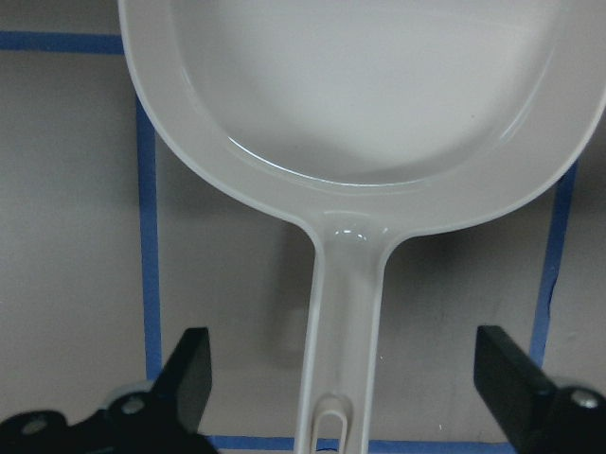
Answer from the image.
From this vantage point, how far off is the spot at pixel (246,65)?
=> 9 in.
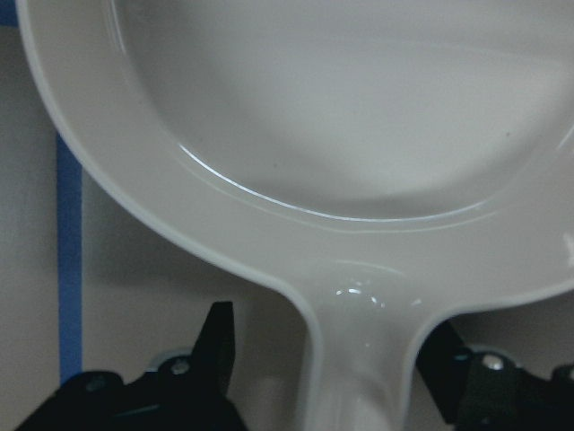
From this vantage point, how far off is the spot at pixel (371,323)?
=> 5 in.
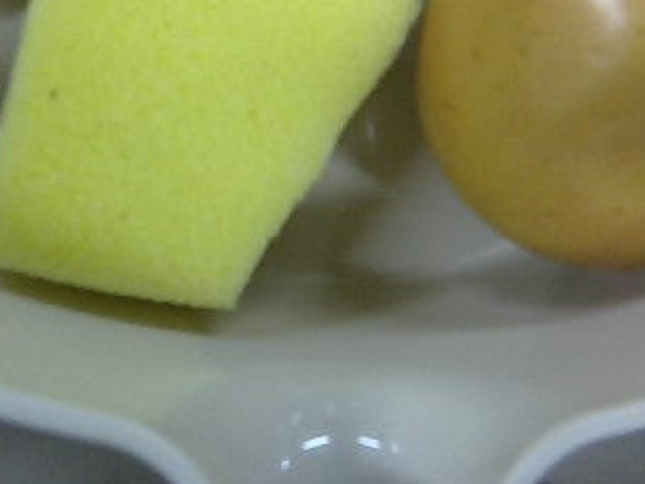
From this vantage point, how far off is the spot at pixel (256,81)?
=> 6 in.
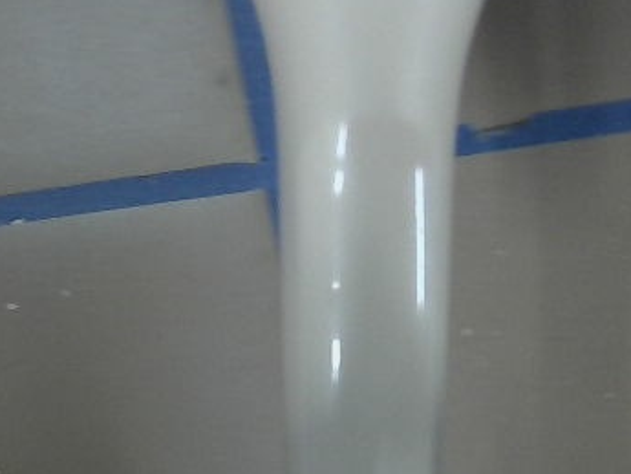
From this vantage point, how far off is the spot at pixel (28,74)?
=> 9 in.
